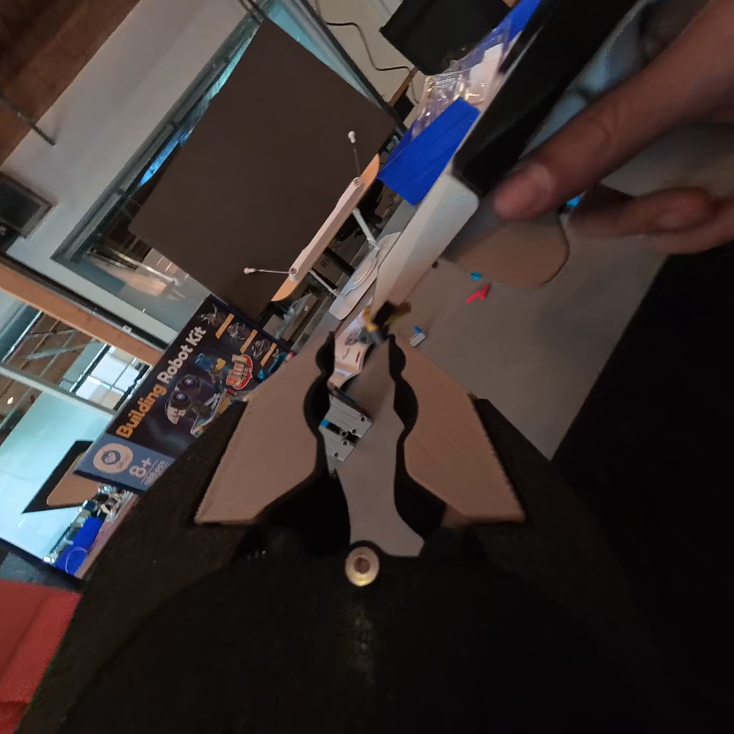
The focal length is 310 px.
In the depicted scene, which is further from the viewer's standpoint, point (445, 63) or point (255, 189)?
point (445, 63)

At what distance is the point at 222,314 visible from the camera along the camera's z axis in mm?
526

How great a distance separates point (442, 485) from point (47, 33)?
4.787 meters

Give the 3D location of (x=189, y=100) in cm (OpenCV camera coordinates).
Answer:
(-187.9, -282.8, 326.6)

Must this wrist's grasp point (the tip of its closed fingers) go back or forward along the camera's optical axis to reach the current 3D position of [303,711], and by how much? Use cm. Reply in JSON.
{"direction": "back", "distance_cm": 11.5}

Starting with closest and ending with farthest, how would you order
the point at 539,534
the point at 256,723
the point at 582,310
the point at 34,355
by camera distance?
the point at 256,723 → the point at 539,534 → the point at 582,310 → the point at 34,355

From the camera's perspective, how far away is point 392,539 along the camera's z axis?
0.747ft

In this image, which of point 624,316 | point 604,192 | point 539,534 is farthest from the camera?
point 624,316

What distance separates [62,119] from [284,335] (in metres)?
2.832

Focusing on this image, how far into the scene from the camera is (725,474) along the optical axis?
10.6cm

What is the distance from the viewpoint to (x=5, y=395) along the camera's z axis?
11.063 feet

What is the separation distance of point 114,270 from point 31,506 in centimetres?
275.1

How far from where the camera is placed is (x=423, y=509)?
71 millimetres

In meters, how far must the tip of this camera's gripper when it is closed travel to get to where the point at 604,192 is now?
0.123

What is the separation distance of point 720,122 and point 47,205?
442.9 centimetres

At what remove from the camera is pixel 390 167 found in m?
0.621

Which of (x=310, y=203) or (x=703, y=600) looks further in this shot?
(x=310, y=203)

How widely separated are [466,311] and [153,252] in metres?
4.439

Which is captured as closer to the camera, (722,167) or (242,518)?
(242,518)

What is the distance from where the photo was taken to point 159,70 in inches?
119.20

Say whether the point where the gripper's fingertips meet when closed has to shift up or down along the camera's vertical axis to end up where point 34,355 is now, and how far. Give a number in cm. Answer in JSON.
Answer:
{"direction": "up", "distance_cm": 12.1}

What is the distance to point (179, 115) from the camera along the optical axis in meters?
3.266

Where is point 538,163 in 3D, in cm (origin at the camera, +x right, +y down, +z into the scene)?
(5.3, -6.3, 9.5)

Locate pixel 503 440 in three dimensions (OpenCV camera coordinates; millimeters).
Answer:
(35, 19, 80)

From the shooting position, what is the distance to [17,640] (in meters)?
0.447

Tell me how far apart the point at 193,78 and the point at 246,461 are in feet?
15.093

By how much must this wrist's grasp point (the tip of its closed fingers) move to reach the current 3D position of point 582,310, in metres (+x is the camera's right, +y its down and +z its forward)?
(0.148, -0.025, 0.059)
